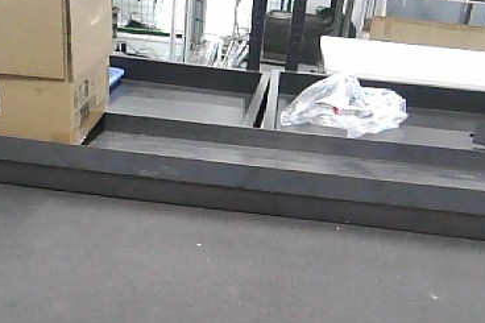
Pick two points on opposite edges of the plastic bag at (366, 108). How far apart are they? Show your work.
Physical size ≈ 27.0 cm
Opposite edges: (297, 96), (406, 115)
Apparent size = √((406 − 297)² + (115 − 96)²) = 111 px
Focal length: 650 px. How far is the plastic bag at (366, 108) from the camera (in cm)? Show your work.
Distance = focal length × physical size ÷ apparent size = 650 × 27.0 ÷ 111 = 158.1 cm
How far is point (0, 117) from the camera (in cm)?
97.2
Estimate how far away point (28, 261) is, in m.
0.795
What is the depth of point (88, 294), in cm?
74.3
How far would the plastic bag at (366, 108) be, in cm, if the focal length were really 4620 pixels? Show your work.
Distance = focal length × physical size ÷ apparent size = 4620 × 27.0 ÷ 111 = 1123.8 cm
